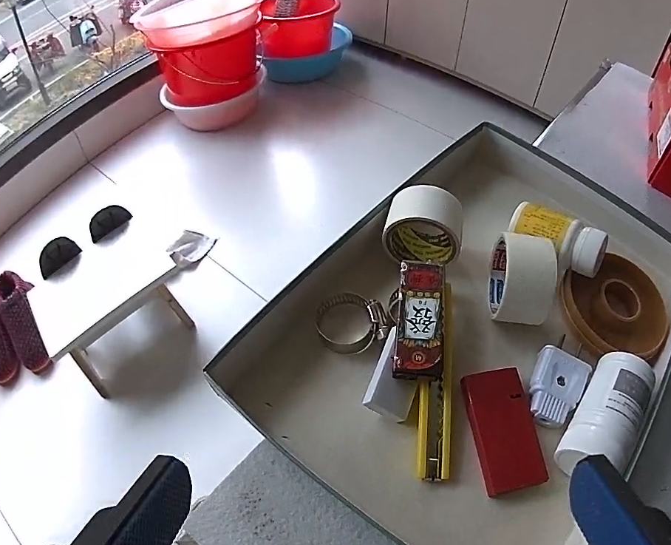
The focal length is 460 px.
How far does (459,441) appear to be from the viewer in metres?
0.221

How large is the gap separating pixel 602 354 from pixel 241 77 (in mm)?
1213

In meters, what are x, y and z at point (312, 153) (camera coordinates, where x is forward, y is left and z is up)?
(1.205, 0.064, 0.323)

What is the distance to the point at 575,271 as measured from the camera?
265mm

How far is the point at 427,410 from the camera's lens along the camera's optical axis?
22.0cm

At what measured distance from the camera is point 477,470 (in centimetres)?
21.2

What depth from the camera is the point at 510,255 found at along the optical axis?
233 millimetres

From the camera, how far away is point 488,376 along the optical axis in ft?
0.758

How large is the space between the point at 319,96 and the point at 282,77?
5.89 inches

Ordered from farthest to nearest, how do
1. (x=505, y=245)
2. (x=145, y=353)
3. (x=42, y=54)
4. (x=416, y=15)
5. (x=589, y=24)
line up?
(x=416, y=15)
(x=42, y=54)
(x=589, y=24)
(x=145, y=353)
(x=505, y=245)

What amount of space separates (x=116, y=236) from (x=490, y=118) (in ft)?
3.617

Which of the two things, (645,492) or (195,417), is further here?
(195,417)

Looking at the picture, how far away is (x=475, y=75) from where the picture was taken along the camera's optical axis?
131.8 centimetres

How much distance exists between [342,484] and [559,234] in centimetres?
19.2

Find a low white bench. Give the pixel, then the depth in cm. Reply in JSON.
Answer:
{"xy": [111, 299], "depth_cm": 70.8}

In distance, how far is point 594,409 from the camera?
19.6 centimetres

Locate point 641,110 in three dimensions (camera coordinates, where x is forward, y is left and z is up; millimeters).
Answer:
(450, -373, 219)

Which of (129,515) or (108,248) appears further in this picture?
(108,248)
